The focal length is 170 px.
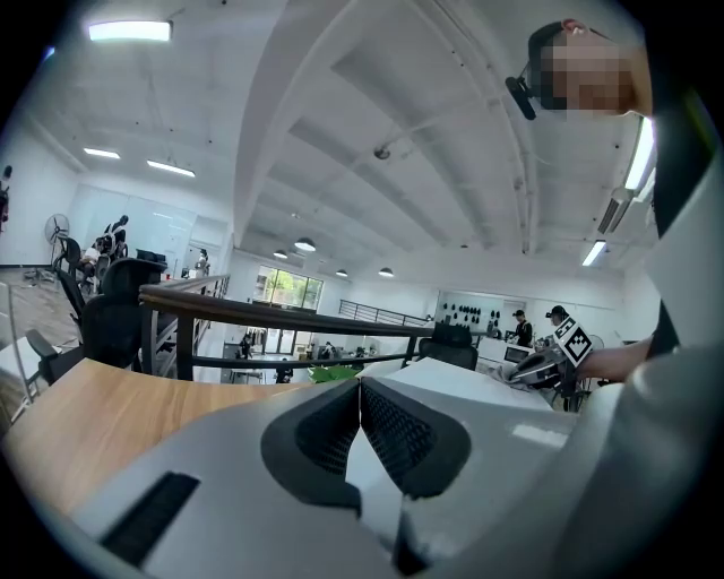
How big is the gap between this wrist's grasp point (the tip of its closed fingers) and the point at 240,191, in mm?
2705

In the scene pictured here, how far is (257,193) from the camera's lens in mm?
4014

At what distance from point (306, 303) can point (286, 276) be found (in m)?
1.442

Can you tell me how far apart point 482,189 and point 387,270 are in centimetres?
391.4

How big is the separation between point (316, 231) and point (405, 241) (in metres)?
3.276

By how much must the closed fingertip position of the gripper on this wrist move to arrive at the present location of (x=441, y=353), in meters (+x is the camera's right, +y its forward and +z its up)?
(0.614, 1.120, -0.436)

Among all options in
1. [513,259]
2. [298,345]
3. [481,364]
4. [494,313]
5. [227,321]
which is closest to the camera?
[227,321]

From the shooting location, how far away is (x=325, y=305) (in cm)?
719.2

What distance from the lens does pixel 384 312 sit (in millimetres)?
6516

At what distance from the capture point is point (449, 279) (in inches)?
211.59

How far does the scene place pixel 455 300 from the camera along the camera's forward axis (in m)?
5.912

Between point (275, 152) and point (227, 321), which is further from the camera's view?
point (275, 152)

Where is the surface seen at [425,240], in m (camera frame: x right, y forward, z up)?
(2.156, 5.489, 1.726)

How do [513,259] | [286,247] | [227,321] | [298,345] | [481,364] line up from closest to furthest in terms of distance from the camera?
[227,321], [481,364], [513,259], [286,247], [298,345]

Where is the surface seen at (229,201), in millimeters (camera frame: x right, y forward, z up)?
(-3504, 3542, 2355)

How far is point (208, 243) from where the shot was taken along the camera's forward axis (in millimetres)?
3610

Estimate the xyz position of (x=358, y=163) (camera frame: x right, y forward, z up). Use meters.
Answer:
(-0.082, 2.858, 2.467)

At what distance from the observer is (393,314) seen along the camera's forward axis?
6.379 metres

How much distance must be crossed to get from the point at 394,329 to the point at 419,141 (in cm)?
274.0

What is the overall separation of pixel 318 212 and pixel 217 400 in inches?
208.53

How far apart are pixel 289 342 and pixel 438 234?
8026mm

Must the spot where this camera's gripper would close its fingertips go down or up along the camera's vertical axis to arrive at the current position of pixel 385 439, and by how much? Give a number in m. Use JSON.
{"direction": "down", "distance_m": 0.024}

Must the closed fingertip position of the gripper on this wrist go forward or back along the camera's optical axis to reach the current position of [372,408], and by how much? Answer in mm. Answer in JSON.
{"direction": "back", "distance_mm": 25}

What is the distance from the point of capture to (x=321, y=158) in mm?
2859

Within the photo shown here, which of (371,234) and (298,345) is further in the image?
(298,345)

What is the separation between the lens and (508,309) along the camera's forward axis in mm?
4721

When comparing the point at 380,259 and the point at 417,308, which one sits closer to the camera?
the point at 417,308
